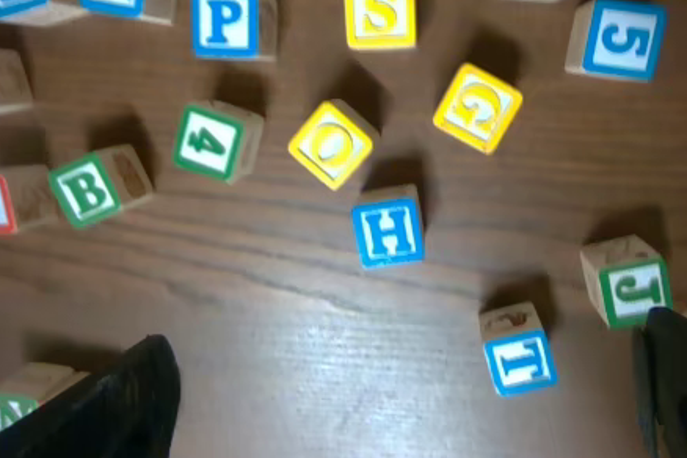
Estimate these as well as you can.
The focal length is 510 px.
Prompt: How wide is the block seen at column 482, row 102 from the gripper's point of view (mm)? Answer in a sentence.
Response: To fit around the block seen at column 482, row 102, the fingers should spread 31 mm.

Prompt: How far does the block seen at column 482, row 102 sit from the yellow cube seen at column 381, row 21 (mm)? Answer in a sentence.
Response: The 3D distance between the yellow cube seen at column 381, row 21 and the block seen at column 482, row 102 comes to 56 mm.

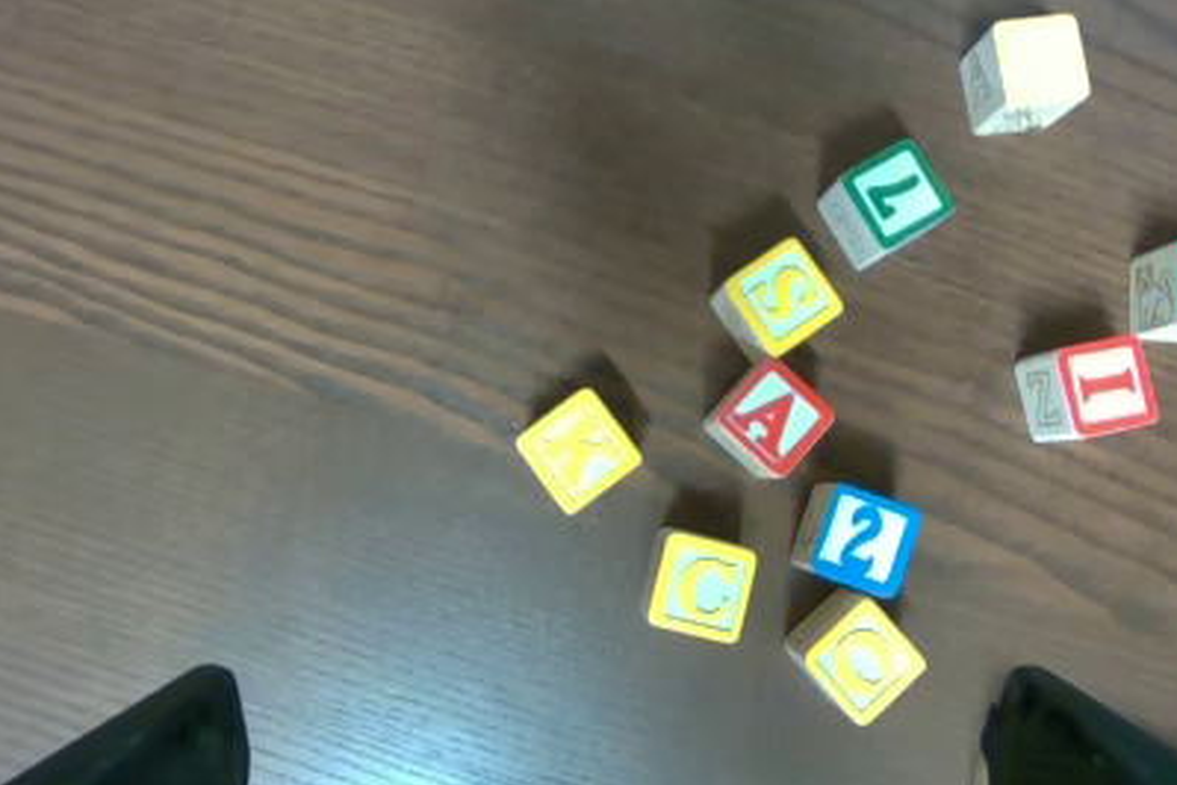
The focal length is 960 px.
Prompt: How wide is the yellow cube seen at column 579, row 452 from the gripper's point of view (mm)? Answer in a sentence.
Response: To fit around the yellow cube seen at column 579, row 452, the fingers should spread 29 mm.

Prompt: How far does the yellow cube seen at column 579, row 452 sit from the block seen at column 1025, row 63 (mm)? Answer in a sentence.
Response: The 3D distance between the block seen at column 1025, row 63 and the yellow cube seen at column 579, row 452 comes to 202 mm.

